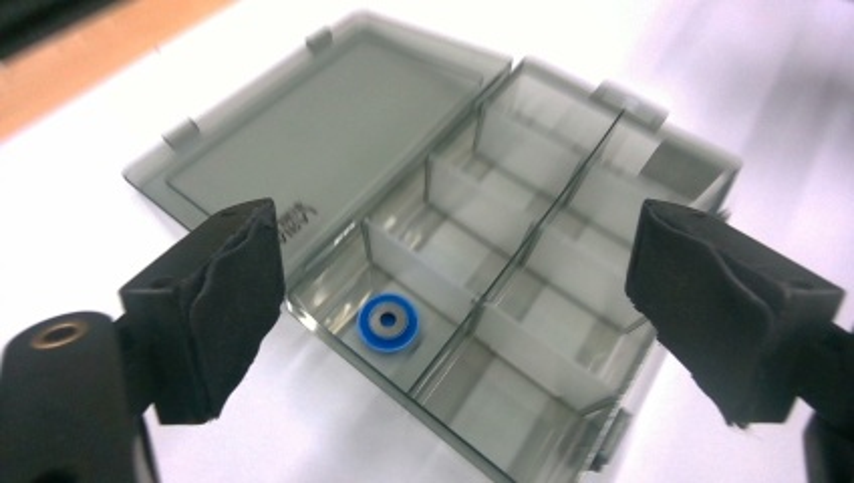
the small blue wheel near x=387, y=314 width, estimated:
2.8 centimeters
